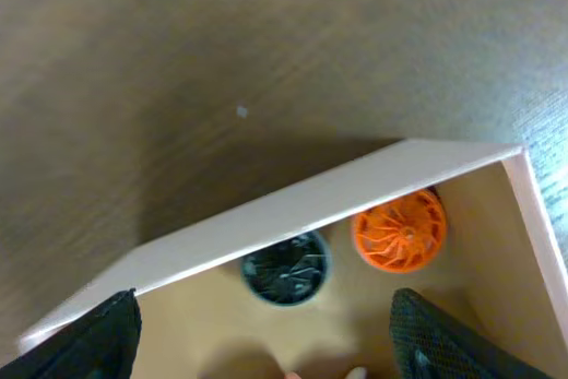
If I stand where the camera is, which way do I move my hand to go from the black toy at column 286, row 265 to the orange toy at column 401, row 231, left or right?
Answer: Right.
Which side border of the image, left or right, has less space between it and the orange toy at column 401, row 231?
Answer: Right.
